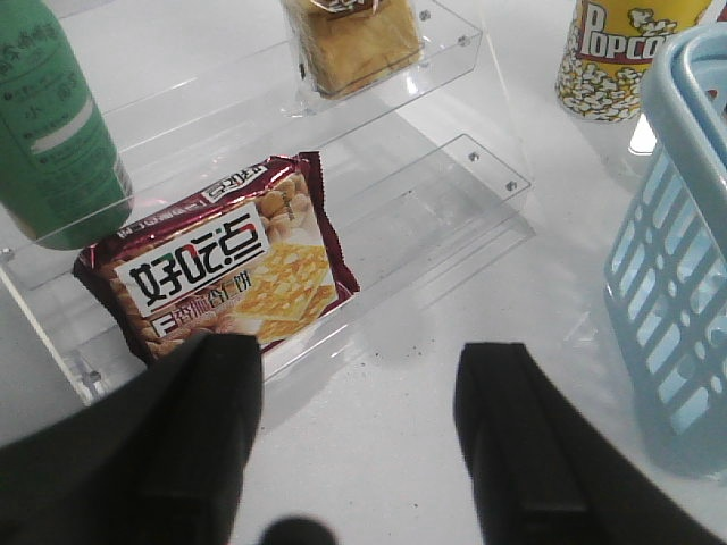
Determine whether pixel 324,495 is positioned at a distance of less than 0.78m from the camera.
Yes
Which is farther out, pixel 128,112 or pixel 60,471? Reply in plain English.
Pixel 128,112 is the farther one.
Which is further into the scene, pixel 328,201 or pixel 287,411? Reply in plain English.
I think pixel 328,201.
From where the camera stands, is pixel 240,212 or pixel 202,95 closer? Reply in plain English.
Going with pixel 240,212.
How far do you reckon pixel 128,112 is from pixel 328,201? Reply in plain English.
Estimated: 0.228m.
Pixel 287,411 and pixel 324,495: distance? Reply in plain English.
0.057m
